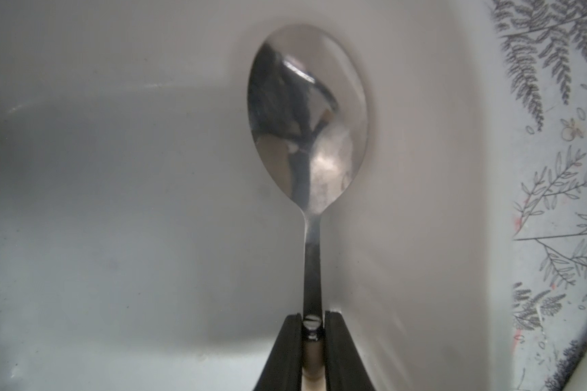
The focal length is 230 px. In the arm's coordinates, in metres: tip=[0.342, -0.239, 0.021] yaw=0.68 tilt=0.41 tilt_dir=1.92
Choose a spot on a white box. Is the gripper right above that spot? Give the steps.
White box: at (121, 199)
Spot straight below the gripper: (310, 322)
Error right in the image ≈ -0.070 m
Error up in the image ≈ 0.049 m
Image right, in the arm's axes = (cos(yaw), sin(yaw)) = (cos(0.68), sin(0.68)) = (0.778, 0.629)
Image up, in the arm's axes = (-sin(yaw), cos(yaw)) = (-0.629, 0.778)
Move = error right × image right + error up × image up = -0.070 × (0.778, 0.629) + 0.049 × (-0.629, 0.778) = (-0.085, -0.006) m
Target = tip + move = (0.342, -0.239) + (-0.085, -0.006) = (0.257, -0.245) m
Distance to move = √((-0.085)² + (-0.006)²) = 0.085 m
Lined up (within 0.02 m)? 0.085 ≥ 0.02, so no
